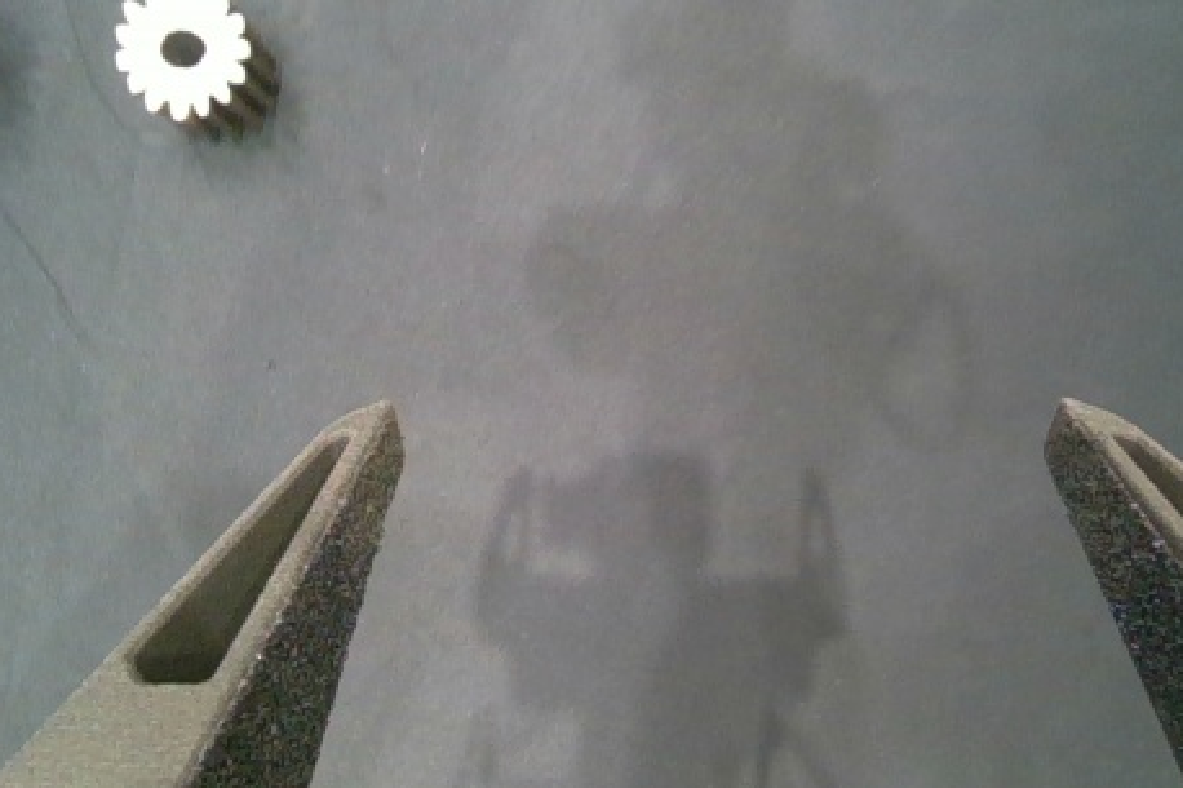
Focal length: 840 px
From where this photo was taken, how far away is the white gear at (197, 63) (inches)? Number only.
11.0

